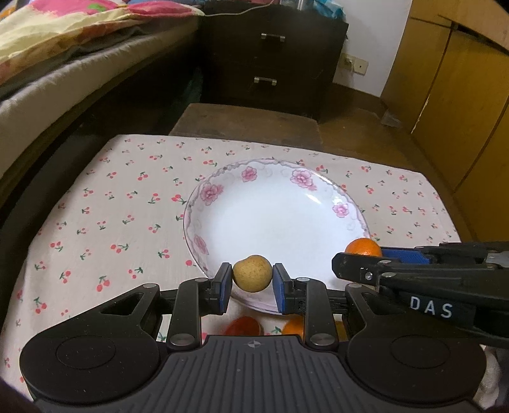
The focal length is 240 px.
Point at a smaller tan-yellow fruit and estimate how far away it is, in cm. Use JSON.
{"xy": [253, 271], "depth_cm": 14.4}
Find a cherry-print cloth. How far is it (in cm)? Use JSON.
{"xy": [112, 235], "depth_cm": 21.9}
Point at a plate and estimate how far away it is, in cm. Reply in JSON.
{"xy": [280, 211], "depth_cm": 26.9}
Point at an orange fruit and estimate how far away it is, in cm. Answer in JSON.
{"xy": [361, 246], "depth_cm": 16.2}
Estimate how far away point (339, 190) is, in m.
0.27
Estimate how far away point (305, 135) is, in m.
0.43
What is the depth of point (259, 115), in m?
0.46
